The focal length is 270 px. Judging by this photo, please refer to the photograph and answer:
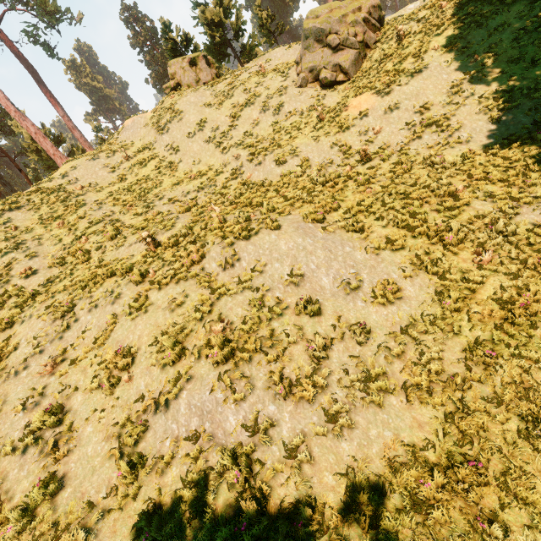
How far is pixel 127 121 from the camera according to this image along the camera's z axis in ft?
63.2

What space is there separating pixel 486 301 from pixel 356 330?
3125mm

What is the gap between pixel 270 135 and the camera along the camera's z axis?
15.1 metres

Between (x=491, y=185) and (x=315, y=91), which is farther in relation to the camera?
(x=315, y=91)

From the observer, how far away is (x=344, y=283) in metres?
7.19

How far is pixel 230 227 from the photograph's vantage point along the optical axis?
9258 millimetres

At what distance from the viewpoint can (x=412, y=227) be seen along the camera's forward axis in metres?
8.12

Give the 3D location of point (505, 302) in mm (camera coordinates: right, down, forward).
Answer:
(5361, 722, 6160)

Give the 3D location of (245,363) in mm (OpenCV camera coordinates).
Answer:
(-561, 2083, 6086)

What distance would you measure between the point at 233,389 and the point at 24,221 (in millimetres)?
15123

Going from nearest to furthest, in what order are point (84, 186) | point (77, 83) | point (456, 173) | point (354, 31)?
point (456, 173)
point (354, 31)
point (84, 186)
point (77, 83)

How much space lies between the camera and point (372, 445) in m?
4.90

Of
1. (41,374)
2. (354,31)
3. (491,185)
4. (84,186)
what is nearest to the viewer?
(41,374)

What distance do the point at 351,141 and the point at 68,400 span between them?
555 inches

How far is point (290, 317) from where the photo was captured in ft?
22.3

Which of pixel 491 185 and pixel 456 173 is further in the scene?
pixel 456 173

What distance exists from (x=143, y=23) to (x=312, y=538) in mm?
78312

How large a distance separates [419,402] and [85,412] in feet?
23.7

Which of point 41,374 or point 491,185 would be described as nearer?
point 41,374

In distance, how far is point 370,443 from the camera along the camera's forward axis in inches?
194

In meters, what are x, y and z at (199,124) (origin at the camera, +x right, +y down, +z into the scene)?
(-4.48, -9.14, 16.95)

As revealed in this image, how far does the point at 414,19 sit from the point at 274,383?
20.0 meters

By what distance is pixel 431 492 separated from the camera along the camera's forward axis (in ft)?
13.9
